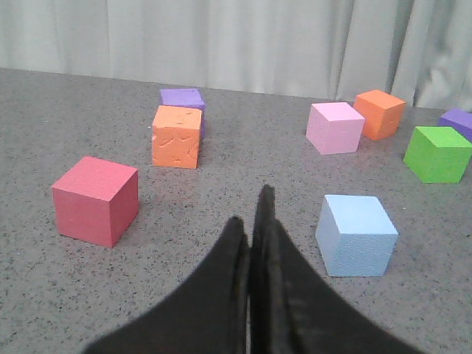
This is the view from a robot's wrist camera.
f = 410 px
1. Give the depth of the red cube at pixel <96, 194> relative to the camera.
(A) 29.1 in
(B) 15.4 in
B
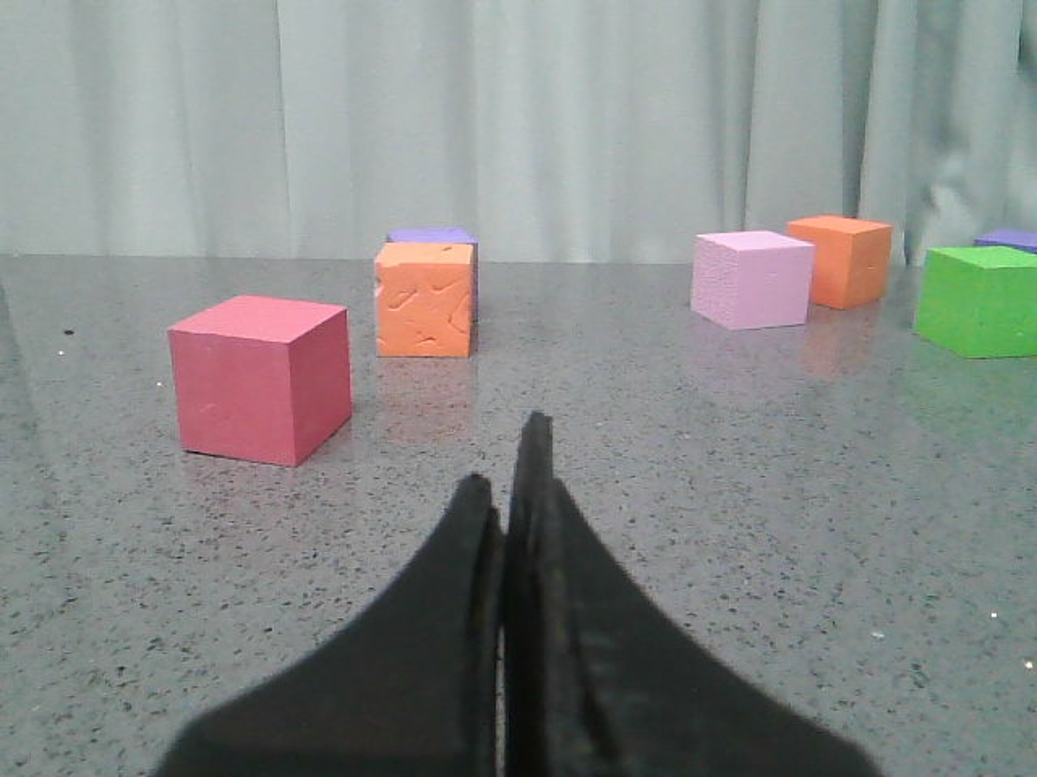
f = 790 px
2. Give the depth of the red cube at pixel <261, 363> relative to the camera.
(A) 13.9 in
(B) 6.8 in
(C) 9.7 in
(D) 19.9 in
A
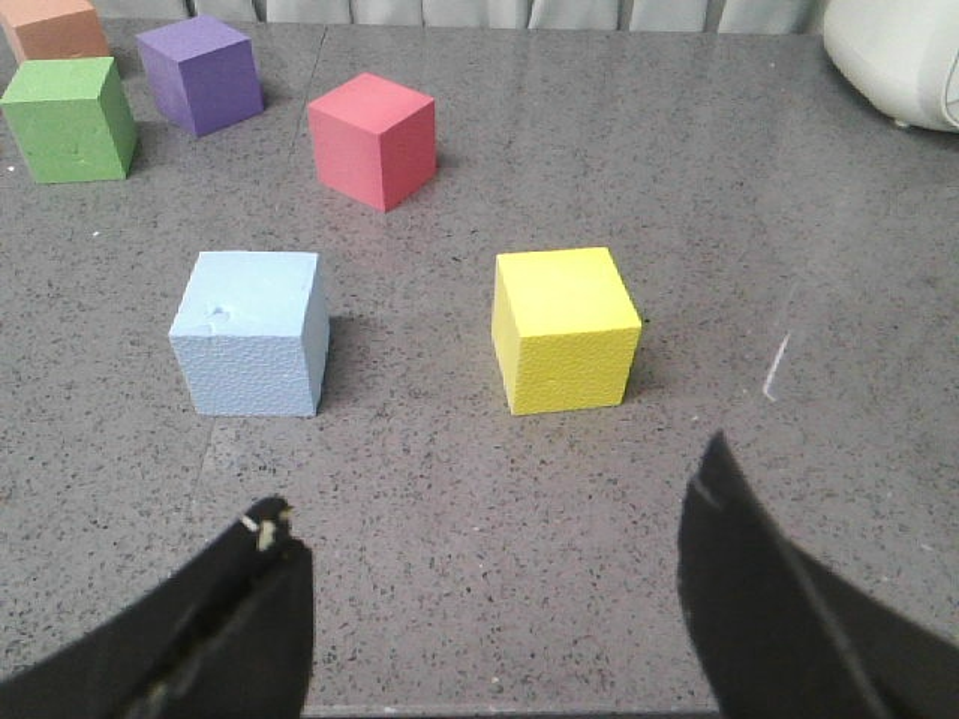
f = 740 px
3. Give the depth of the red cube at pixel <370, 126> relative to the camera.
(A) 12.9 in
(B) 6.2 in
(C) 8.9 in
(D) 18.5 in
D
